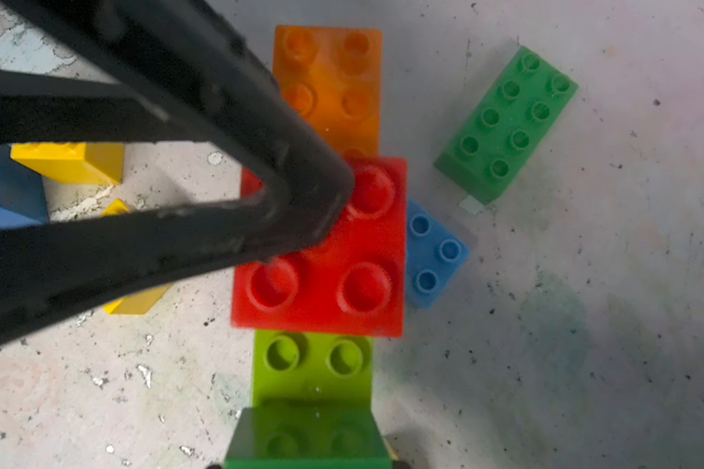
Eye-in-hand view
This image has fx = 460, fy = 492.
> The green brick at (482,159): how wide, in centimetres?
3.1
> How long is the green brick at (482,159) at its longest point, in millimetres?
69
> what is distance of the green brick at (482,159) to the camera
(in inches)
8.3
